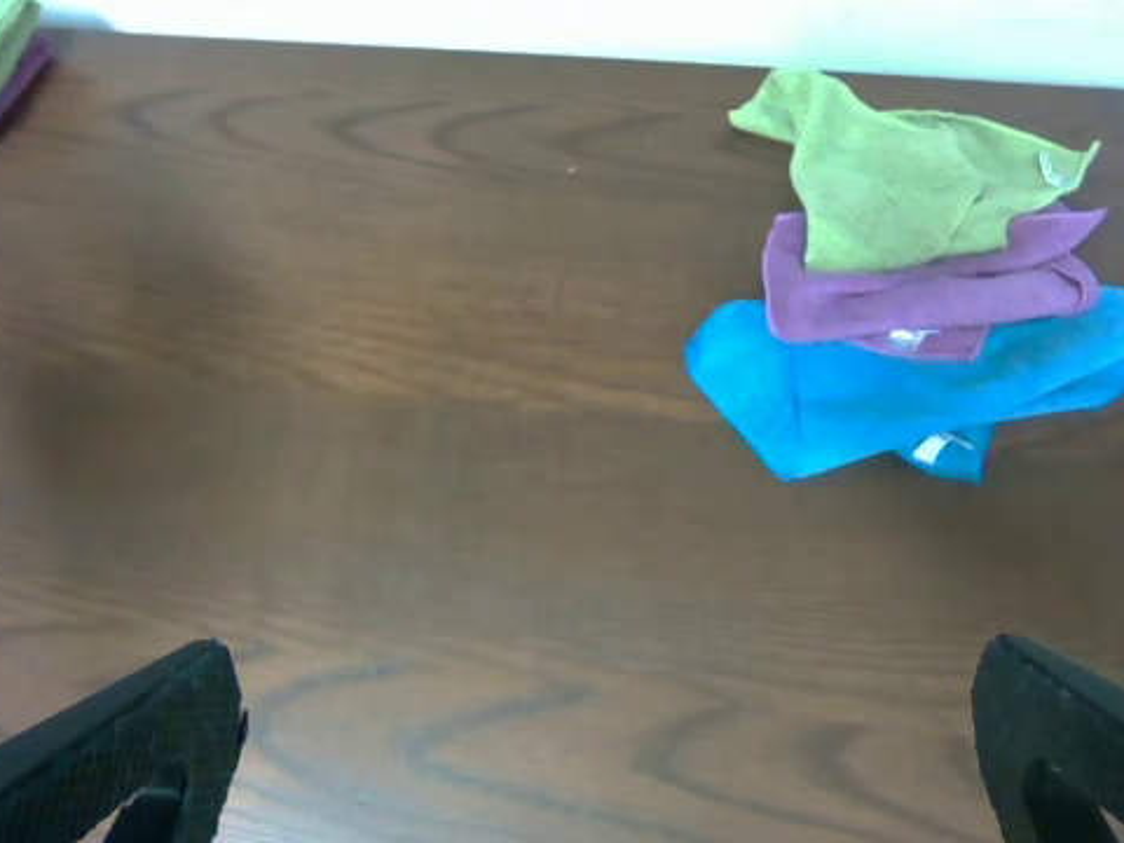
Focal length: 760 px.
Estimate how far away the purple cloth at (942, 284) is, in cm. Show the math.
Physical size ≈ 22.4 cm
Opposite edges: (767, 290), (1094, 279)
Apparent size = √((1094 - 767)² + (290 - 279)²) = 327 px
Distance = focal length · physical size / apparent size = 760 · 22.4 / 327 = 52.1 cm
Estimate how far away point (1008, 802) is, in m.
0.09
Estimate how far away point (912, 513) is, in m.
0.48
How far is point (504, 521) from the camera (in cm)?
49.5
